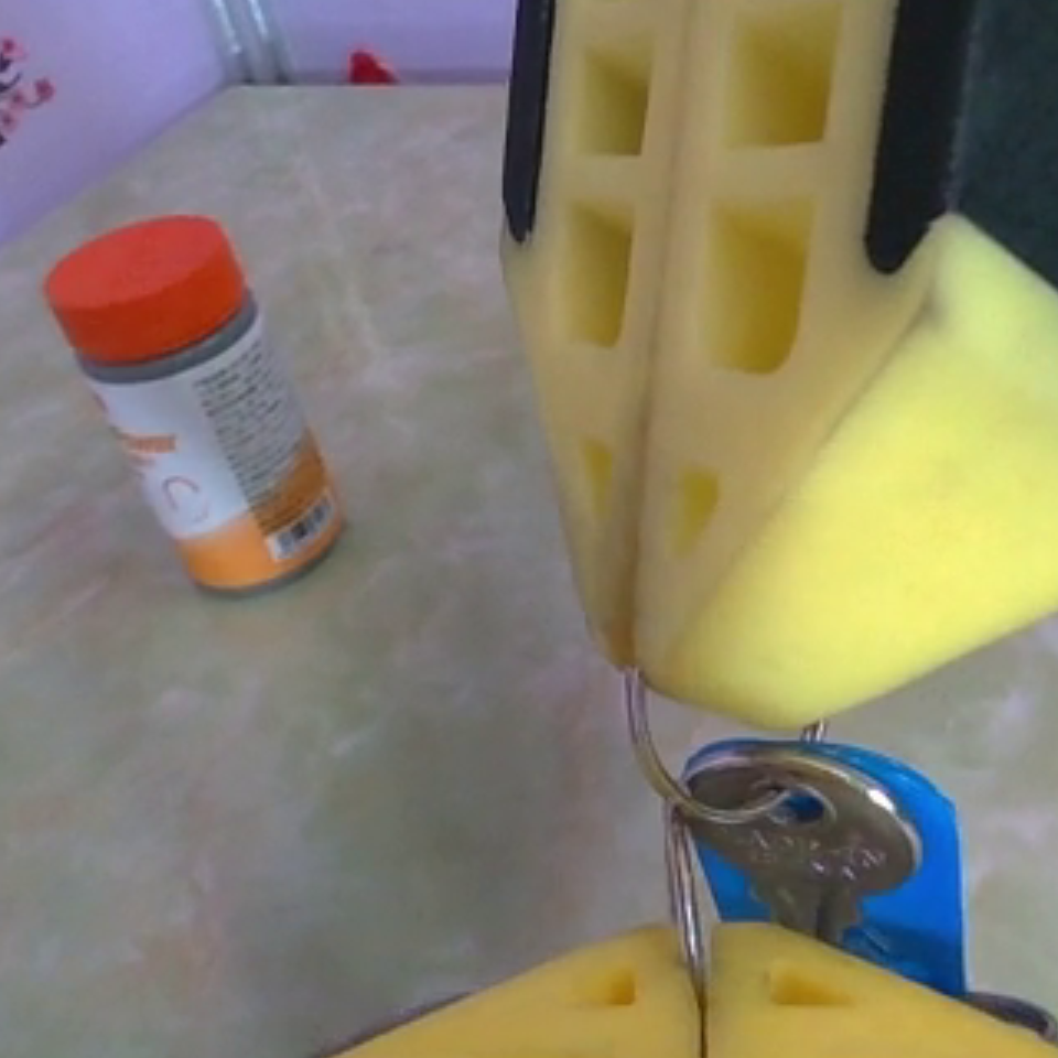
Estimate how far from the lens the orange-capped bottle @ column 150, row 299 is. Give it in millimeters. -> 349 millimeters
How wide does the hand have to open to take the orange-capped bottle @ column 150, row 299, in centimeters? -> 4.9 centimeters
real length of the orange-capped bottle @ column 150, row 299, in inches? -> 4.5 inches
